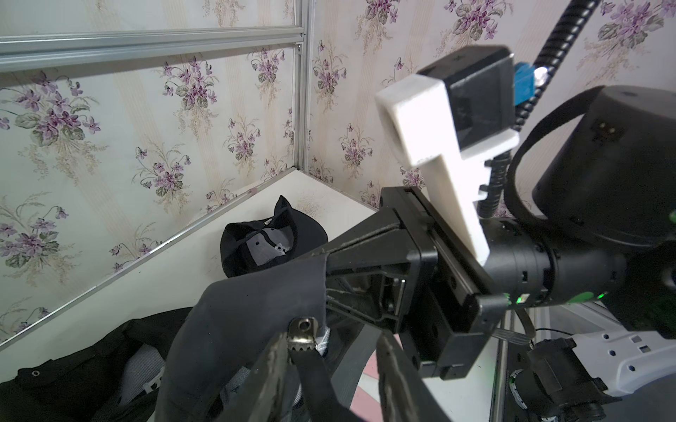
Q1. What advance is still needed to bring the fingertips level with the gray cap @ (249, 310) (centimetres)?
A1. The along-axis distance from the fingertips to the gray cap @ (249, 310) works out to 2.7cm.

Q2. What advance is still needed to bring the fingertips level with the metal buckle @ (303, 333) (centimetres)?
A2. The along-axis distance from the fingertips to the metal buckle @ (303, 333) works out to 1.8cm.

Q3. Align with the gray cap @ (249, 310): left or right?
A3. Measured against the claw, the gray cap @ (249, 310) lies left.

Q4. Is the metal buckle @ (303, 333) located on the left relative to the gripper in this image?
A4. yes

